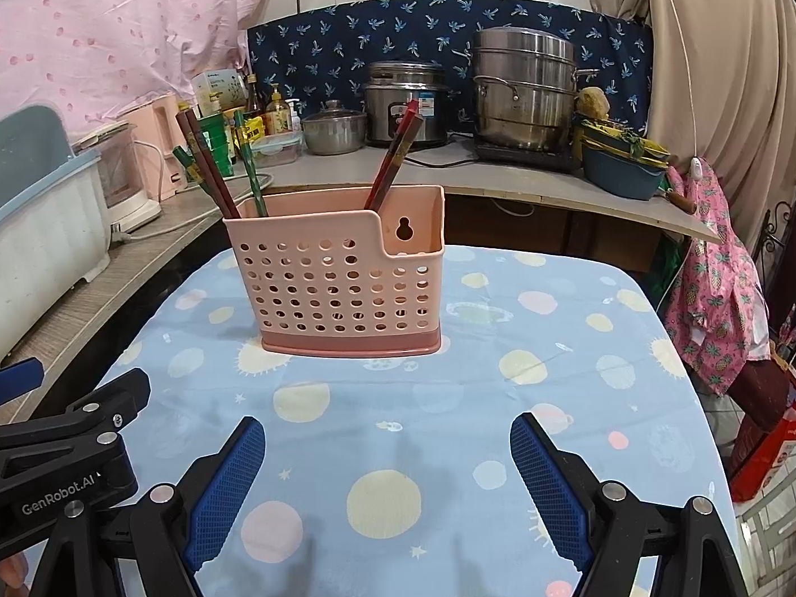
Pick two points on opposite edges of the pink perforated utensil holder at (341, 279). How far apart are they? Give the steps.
True size ≈ 16.0 cm
Edge pixels: (333, 188), (333, 356)
Size in pixels = 356 - 188 = 168 px
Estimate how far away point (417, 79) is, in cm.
76.3
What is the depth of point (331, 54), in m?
0.937
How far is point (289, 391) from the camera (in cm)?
30.4
